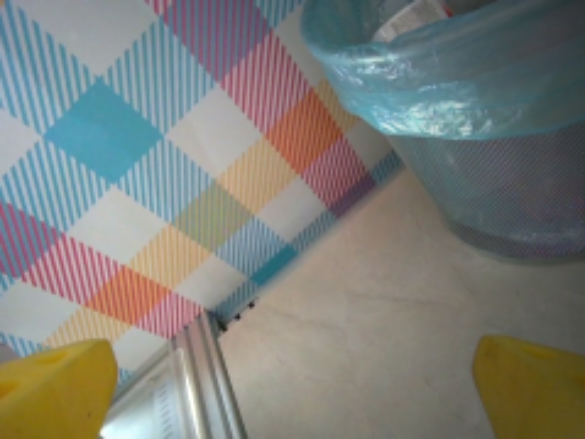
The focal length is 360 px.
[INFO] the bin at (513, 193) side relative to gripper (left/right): Right
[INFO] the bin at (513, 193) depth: 27.2 cm
